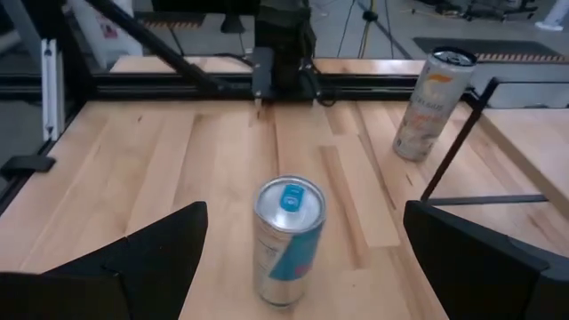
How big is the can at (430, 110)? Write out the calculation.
True size ≈ 15.9 cm
Opposite edges: (409, 159), (457, 49)
Apparent size = sqrt((457 - 409)^2 + (159 - 49)^2) = 120 px
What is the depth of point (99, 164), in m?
0.405
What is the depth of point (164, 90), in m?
0.522
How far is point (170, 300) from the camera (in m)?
0.079
